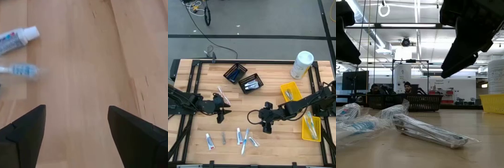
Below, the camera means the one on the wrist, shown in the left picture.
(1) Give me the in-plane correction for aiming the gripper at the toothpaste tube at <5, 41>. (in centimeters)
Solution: 9.7 cm left, 3.8 cm up.
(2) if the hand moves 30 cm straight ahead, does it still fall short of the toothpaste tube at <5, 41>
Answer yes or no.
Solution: No.
